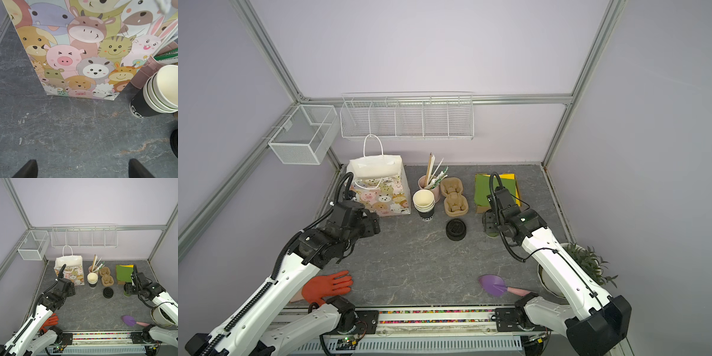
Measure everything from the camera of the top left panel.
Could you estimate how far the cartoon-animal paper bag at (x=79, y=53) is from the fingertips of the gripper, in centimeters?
16.0

